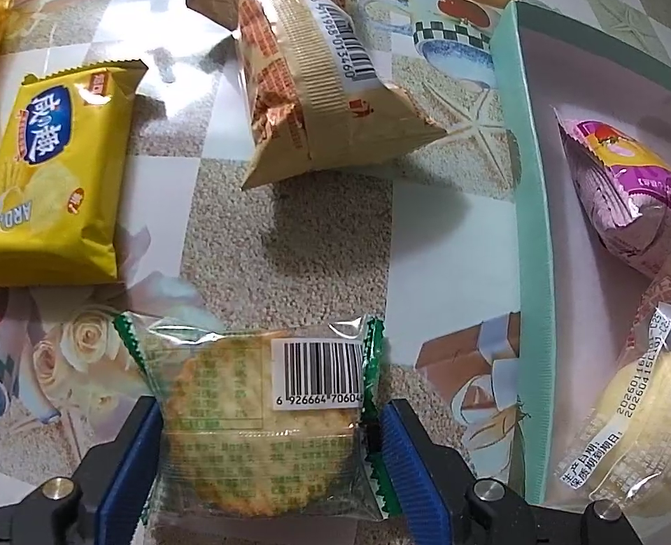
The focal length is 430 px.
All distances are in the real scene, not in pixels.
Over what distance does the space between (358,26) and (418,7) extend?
0.04 m

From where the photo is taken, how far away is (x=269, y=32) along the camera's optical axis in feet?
0.38

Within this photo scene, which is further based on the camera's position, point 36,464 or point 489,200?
point 489,200

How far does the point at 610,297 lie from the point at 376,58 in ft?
0.44

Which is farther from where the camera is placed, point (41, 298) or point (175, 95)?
point (175, 95)

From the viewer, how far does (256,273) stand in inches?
5.29

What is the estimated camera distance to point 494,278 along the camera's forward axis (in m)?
0.14

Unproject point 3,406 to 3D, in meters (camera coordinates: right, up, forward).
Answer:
(-0.115, -0.047, 0.112)

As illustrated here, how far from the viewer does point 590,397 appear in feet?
0.44

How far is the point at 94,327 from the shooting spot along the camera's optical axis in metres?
0.12

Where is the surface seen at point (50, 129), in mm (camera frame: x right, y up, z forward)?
(-98, 52, 121)

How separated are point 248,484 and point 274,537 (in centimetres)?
3.4

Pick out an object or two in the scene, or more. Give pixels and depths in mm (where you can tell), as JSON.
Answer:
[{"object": "clear green-edged cracker packet", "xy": [261, 422]}, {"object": "mint-green box", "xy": [534, 191], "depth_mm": 126}, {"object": "checked tablecloth", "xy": [296, 247], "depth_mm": 138}, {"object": "brown packet", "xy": [317, 72], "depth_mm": 113}]

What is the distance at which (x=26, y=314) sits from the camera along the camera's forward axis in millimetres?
121

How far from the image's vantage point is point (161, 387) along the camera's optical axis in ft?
0.33

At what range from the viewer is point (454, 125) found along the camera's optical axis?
158 millimetres

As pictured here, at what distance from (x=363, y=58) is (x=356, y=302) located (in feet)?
0.25

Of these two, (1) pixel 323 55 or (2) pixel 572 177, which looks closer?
(1) pixel 323 55
